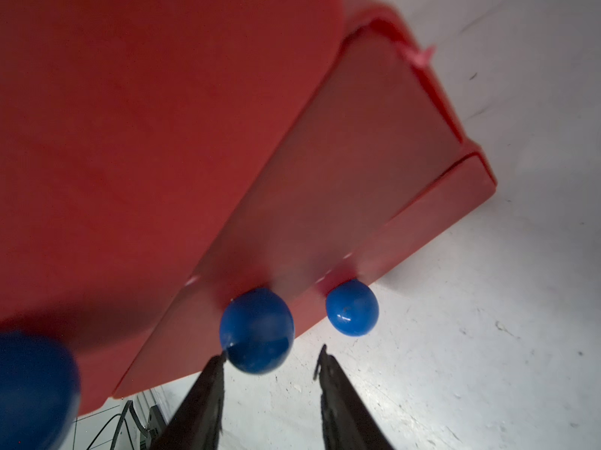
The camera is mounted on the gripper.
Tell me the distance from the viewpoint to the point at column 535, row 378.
13.5 cm.
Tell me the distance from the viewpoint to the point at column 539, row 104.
14.2 cm.
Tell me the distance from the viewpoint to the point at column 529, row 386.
13.6 cm.
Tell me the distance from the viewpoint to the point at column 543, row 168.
13.9 cm.
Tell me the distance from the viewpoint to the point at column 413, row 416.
16.8 cm.
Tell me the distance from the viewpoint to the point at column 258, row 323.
8.9 cm.
